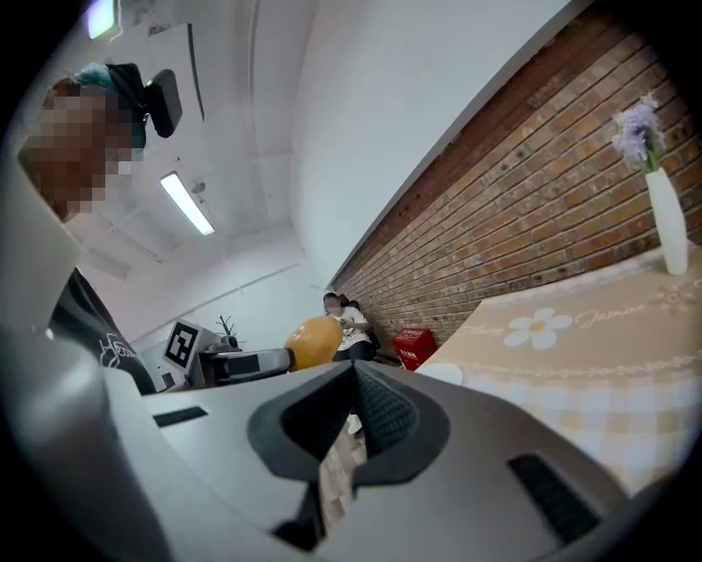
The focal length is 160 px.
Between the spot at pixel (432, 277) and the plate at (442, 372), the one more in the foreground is the plate at (442, 372).
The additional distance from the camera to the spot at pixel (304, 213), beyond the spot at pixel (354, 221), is 1.07 m.
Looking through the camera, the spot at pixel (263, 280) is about 2.93 m away.
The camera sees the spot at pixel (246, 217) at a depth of 2.65 m.
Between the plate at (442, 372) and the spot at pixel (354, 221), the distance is 1.21 m.
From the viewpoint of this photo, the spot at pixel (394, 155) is 0.73 m away.
